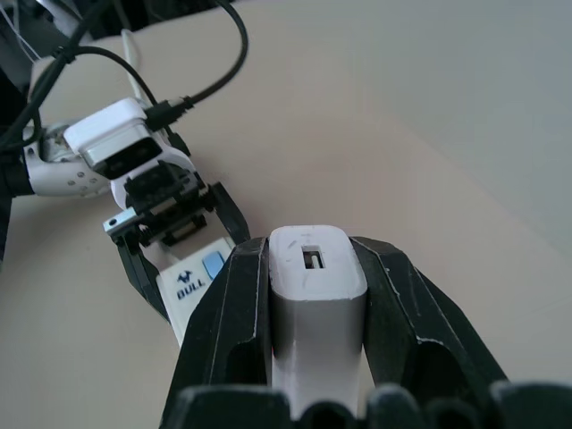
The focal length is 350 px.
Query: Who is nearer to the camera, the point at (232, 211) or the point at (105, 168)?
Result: the point at (105, 168)
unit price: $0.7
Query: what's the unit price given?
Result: the unit price is $0.7.
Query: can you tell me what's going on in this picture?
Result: a black gripper in the foreground holds a white piece with a usb-style port, while another robot arm with black fingers grips a white item marked bull over a plain beige surface.
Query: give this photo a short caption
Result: two robot grippers holding white devices
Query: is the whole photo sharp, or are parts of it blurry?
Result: parts are blurry, especially the dark gripper parts along the bottom edge.
